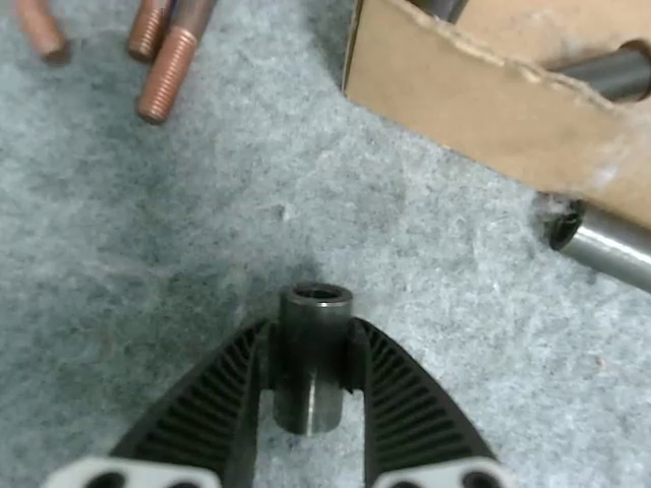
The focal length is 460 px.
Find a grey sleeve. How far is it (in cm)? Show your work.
Position in the image: (599, 238)
Endpoints: (595, 268), (617, 217)
Size in pixels = √((617 − 595)² + (268 − 217)²) = 56 px
Actual size ≈ 1.7 cm
Depth = focal length × actual size / size in pixels = 460 × 1.7 / 56 = 14.0 cm
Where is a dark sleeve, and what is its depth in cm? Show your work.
Position in the image: (313, 361)
Endpoints: (300, 435), (316, 284)
Size in pixels = √((316 − 300)² + (435 − 284)²) = 152 px
Actual size ≈ 3.8 cm
Depth = focal length × actual size / size in pixels = 460 × 3.8 / 152 = 11.5 cm
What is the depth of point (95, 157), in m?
0.140
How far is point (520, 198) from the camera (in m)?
0.156
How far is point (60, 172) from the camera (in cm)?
13.7
